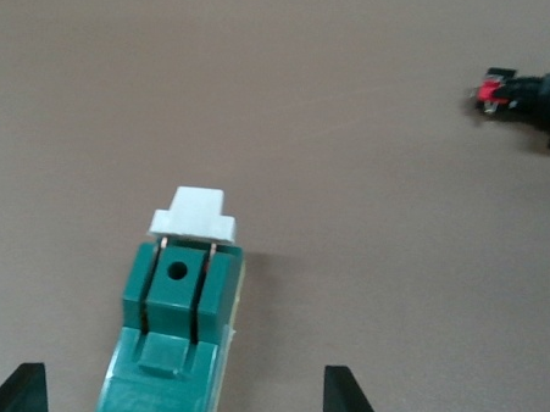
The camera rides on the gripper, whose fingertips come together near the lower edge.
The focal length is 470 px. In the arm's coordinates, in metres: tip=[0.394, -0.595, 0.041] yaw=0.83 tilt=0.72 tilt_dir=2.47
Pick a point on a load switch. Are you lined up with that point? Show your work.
Load switch: pixel (170, 404)
Spot straight below the gripper: (192, 407)
Error right in the image: about -0.010 m
Error up in the image: about 0.002 m
Image right, in the arm's axes = (cos(yaw), sin(yaw)) = (cos(0.83), sin(0.83)) = (0.675, 0.738)
Image up, in the arm's axes = (-sin(yaw), cos(yaw)) = (-0.738, 0.675)
Move = error right * image right + error up * image up = -0.010 * (0.675, 0.738) + 0.002 * (-0.738, 0.675) = (-0.008, -0.006) m
Goal = tip + move = (0.394, -0.595) + (-0.008, -0.006) = (0.386, -0.601) m
Length of the move = sqrt((-0.008)^2 + (-0.006)^2) = 0.010 m
Lined up (within 0.02 m)? 0.010 < 0.02, so yes
